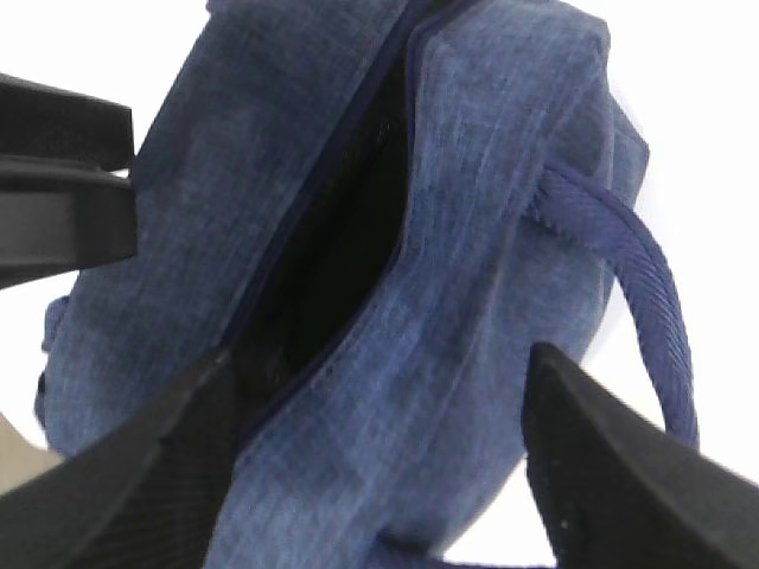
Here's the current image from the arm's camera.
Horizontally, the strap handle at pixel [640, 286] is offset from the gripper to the right.
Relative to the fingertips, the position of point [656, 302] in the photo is higher.
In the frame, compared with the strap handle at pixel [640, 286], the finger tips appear lower.
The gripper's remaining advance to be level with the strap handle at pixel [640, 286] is 1.0 in.
